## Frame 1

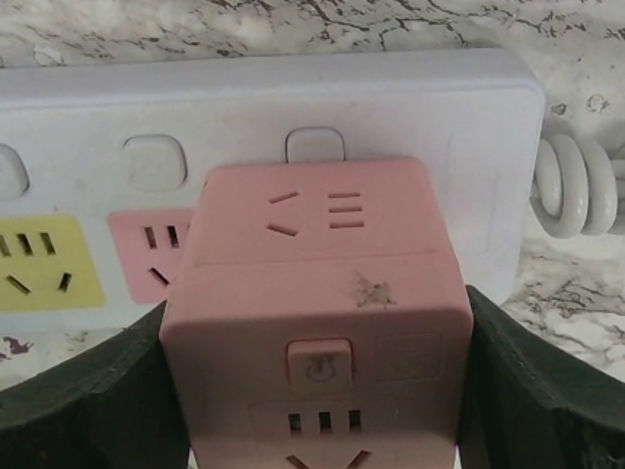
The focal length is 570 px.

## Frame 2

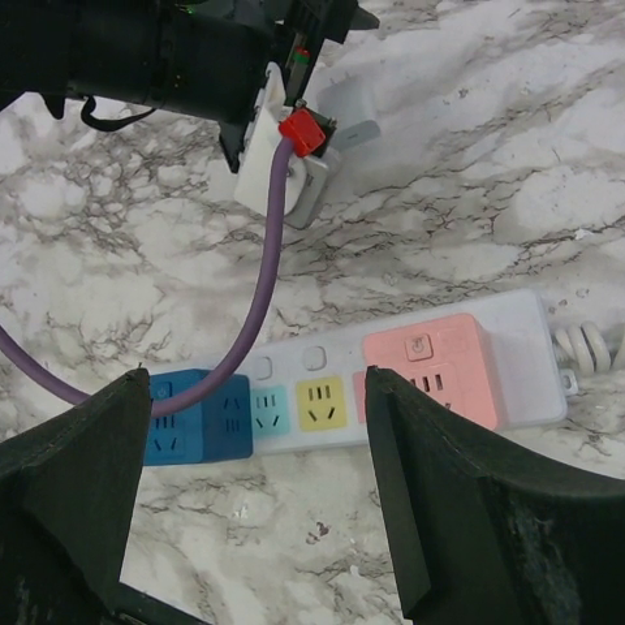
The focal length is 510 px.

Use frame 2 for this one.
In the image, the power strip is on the right.
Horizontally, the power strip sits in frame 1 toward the left.
